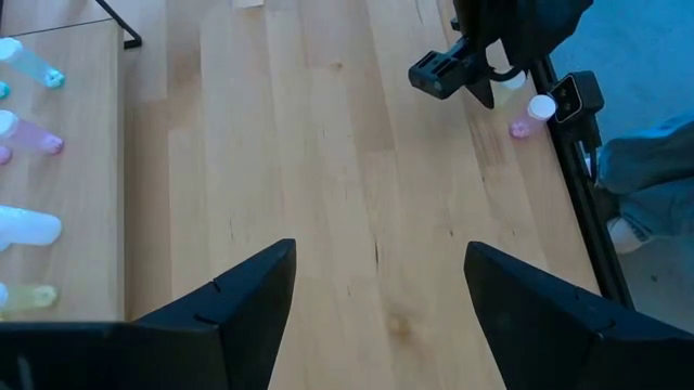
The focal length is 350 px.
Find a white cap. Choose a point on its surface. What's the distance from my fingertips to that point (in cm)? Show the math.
Where the fingertips would meet: pixel (382, 259), depth ≈ 11.0 cm
White cap: pixel (543, 106), depth ≈ 37.0 cm
Forward = object depth − fingertip depth = 37.0 − 11.0 = 26.0 cm
Right of the fingertips ≈ 19.6 cm
Down from the fingertips ≈ -11.6 cm
Distance = √(forward² + right² + down²) = √(26.0² + 19.6² + (-11.6)²) = 34.6 cm
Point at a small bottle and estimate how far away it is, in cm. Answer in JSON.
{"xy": [17, 55], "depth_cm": 36.8}
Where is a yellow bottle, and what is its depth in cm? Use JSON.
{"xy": [23, 297], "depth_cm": 34.2}
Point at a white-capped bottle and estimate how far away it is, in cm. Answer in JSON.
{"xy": [29, 228], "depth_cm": 34.7}
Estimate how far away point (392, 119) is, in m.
0.44
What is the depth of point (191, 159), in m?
0.44
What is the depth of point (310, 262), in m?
0.40
